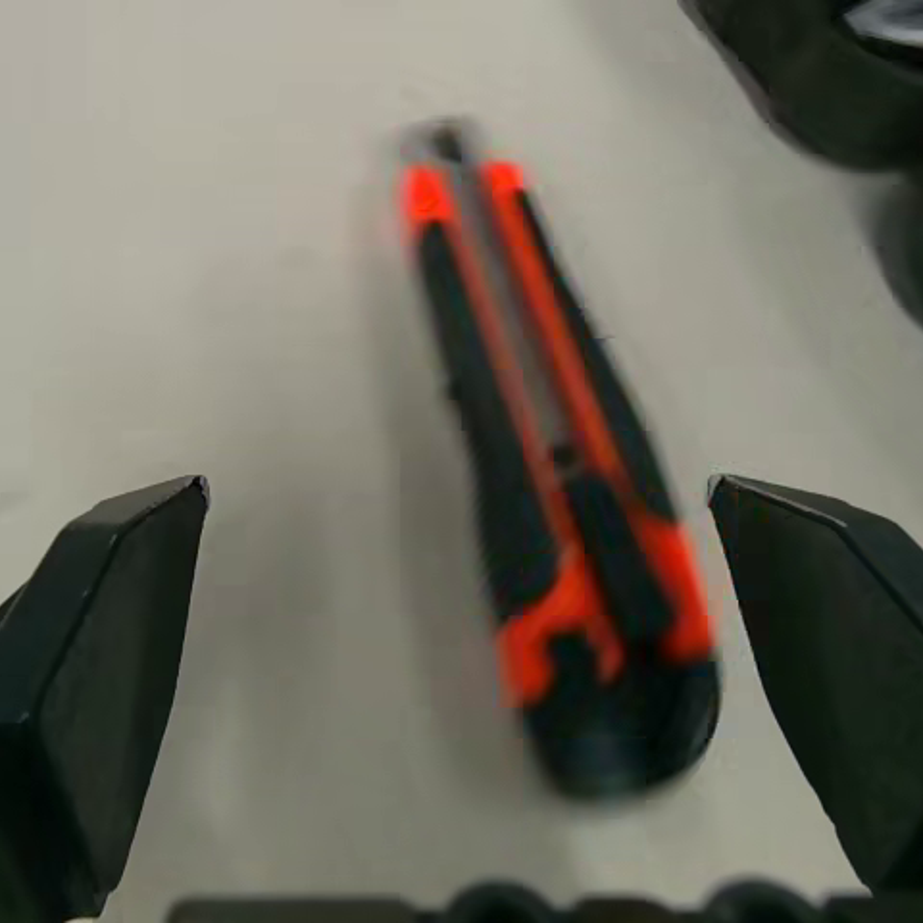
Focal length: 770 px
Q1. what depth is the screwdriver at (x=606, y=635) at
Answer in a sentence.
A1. The depth is 5.1 inches.

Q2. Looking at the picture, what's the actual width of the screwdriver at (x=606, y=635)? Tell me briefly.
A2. About 1.3 inches.

